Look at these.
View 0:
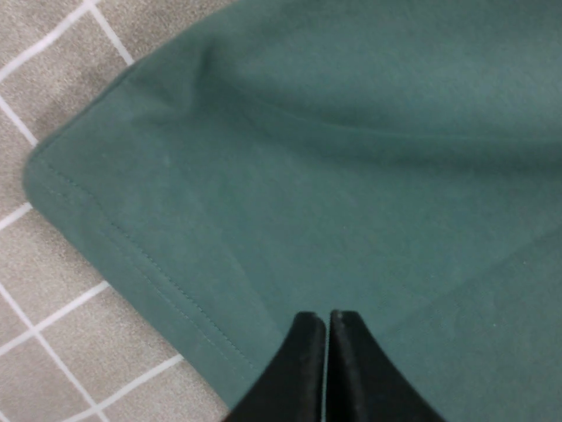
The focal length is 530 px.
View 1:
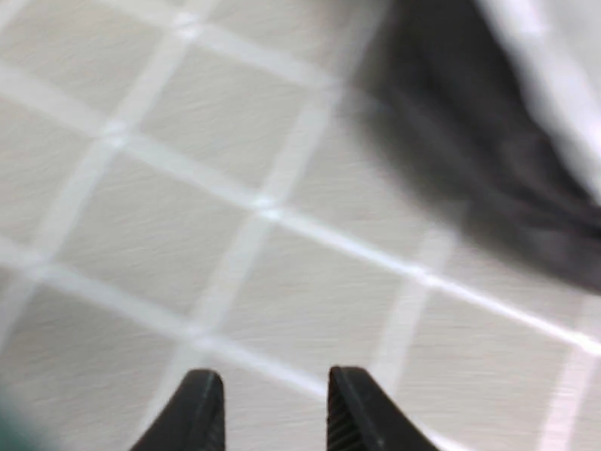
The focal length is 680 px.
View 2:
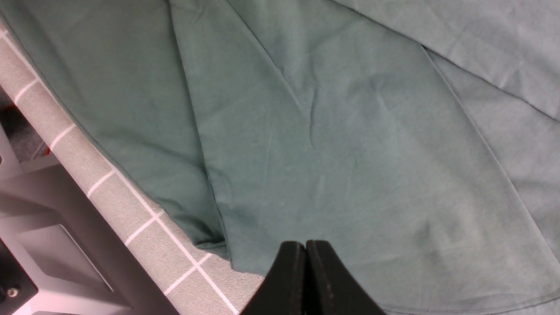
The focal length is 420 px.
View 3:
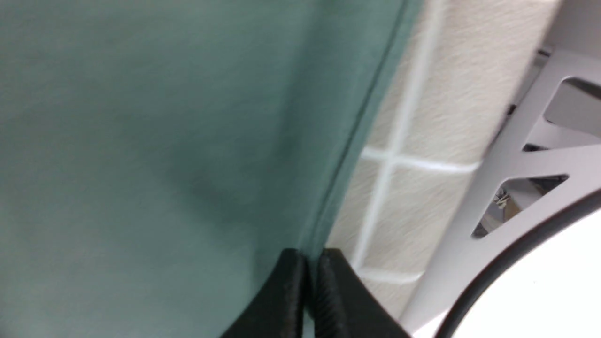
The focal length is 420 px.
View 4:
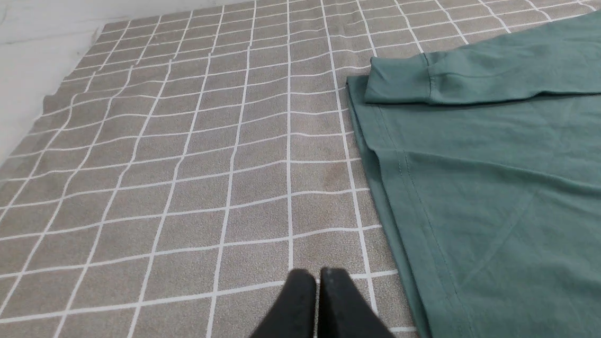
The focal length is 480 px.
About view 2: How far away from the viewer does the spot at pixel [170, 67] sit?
32.9 cm.

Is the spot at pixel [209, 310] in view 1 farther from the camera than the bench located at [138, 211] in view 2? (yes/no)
No.

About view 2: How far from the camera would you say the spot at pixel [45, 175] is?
58.2 cm.

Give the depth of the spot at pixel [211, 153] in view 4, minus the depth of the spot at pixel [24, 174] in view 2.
-14.0 cm.

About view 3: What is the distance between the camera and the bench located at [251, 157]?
11.9 cm.

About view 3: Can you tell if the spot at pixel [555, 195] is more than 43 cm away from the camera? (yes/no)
No.

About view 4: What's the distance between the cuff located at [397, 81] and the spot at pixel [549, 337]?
27.4 cm.

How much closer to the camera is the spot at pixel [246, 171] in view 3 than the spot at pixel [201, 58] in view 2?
20.3 cm.

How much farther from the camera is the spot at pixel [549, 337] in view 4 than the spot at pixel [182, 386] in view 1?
12.8 cm.

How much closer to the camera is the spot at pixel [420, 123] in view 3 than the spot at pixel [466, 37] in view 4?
40.7 cm.

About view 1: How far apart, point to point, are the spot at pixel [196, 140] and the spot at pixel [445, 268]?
7.5 cm.

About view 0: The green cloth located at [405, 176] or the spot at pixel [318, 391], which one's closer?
The spot at pixel [318, 391].

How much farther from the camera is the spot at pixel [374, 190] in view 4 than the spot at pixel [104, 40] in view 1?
14.8 cm.

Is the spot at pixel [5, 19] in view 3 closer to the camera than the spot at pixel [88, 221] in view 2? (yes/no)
Yes.

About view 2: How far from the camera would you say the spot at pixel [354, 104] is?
31.2 cm.

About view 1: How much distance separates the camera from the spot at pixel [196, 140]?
18.5 cm.

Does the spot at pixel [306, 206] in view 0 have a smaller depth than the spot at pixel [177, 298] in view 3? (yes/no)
No.

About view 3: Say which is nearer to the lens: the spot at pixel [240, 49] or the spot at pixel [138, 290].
The spot at pixel [240, 49].

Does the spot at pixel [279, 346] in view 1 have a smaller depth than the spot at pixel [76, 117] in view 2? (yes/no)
Yes.

